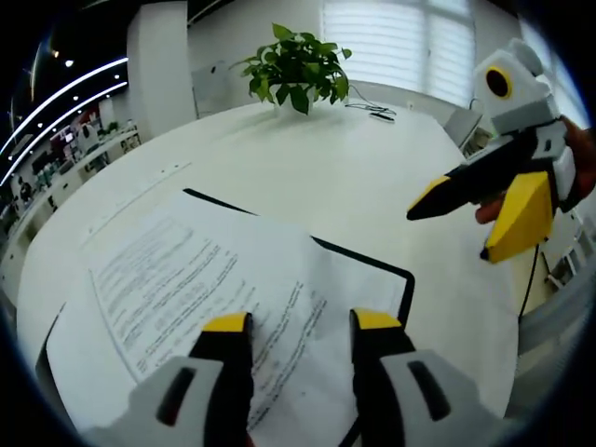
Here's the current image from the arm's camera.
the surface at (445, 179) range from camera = 9.6 cm
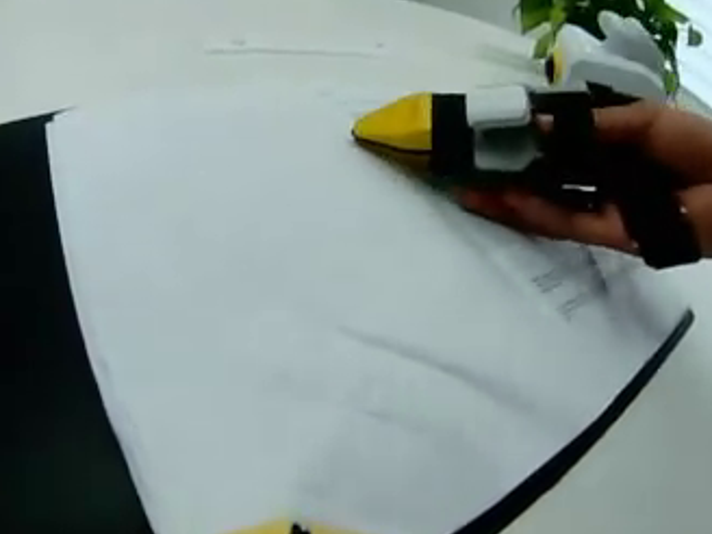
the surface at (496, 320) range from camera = 19.8 cm
